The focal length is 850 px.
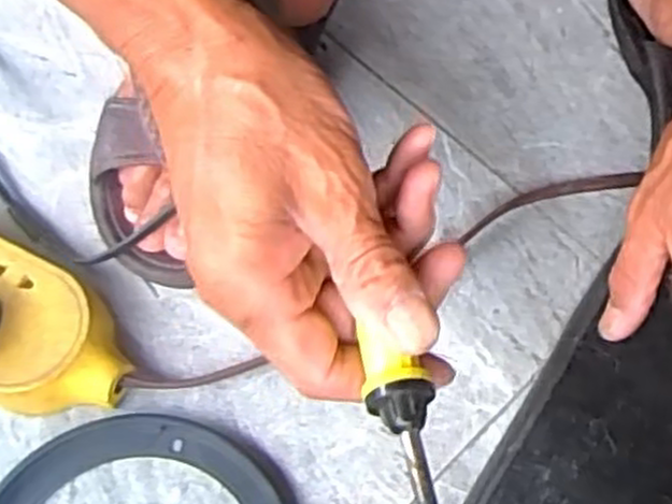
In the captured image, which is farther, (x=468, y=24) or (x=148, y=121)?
(x=468, y=24)

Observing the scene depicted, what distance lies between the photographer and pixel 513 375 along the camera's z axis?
16.62 inches

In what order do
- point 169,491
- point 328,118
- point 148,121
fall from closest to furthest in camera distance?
1. point 328,118
2. point 169,491
3. point 148,121

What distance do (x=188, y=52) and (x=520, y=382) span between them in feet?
0.77

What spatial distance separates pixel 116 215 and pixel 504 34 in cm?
25.0

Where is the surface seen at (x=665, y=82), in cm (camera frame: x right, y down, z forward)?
(17.0, -8.7, 43.8)

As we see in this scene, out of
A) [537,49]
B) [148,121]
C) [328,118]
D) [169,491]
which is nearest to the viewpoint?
[328,118]

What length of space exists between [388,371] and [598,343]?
0.595 ft

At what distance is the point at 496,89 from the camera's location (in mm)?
498

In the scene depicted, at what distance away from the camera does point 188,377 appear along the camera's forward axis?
0.43 meters

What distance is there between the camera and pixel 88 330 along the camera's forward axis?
16.43 inches

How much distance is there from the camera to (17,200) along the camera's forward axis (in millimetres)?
480

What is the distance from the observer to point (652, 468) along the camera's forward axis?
0.39m

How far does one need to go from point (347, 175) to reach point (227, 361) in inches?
7.51

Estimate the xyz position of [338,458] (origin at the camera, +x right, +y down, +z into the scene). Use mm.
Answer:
(1, 102, 412)

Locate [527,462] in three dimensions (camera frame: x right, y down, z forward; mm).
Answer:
(91, 101, 394)

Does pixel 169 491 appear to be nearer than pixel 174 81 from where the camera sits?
No

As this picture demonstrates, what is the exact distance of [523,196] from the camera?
46.1 centimetres

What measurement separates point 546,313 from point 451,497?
0.357 ft

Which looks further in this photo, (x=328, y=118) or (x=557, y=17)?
(x=557, y=17)

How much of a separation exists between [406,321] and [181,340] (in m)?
0.20

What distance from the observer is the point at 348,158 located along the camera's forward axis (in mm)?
277

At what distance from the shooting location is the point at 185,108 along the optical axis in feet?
0.92
